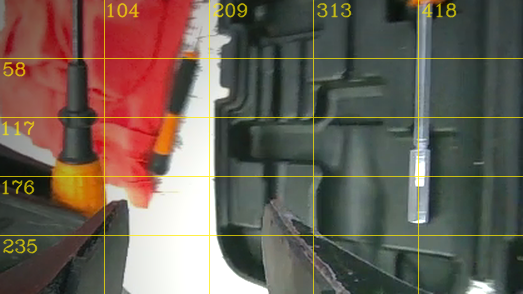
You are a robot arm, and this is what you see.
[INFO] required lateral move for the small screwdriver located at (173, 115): left
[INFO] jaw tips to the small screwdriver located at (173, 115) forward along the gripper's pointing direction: 17cm
